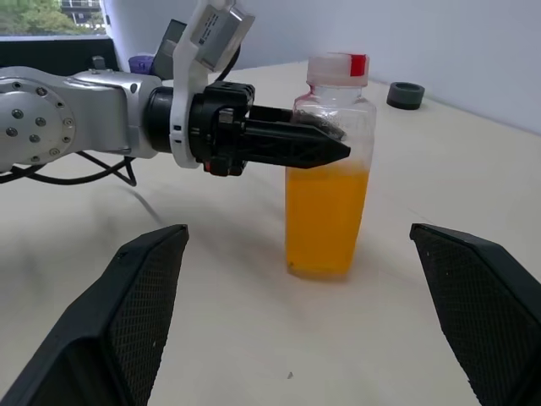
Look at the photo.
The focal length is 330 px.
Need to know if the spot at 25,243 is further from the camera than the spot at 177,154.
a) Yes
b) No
a) Yes
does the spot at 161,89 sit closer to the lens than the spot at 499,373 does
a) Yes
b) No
b) No
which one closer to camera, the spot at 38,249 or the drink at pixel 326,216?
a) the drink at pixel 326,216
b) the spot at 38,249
a) the drink at pixel 326,216
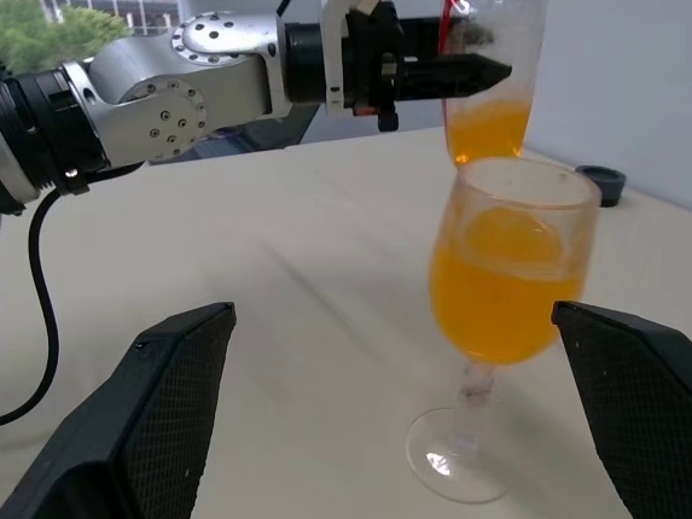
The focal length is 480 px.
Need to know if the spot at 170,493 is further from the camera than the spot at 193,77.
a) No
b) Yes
a) No
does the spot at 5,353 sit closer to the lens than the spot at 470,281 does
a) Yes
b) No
b) No
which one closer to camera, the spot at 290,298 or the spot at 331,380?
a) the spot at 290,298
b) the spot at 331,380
b) the spot at 331,380
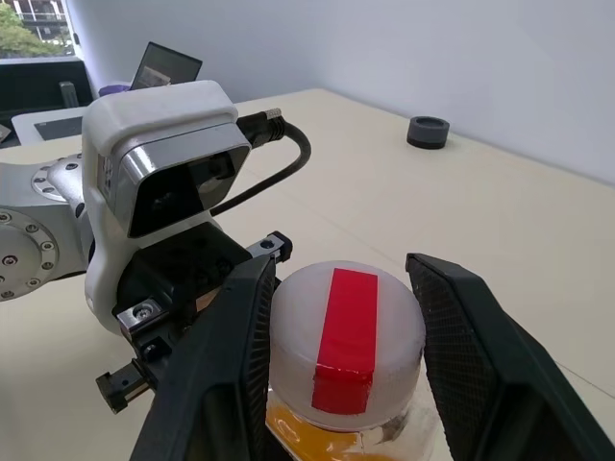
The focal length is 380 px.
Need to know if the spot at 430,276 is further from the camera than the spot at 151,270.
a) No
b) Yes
a) No
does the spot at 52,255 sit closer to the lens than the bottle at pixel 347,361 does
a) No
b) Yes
a) No
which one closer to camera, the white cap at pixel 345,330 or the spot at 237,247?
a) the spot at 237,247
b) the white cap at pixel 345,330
b) the white cap at pixel 345,330
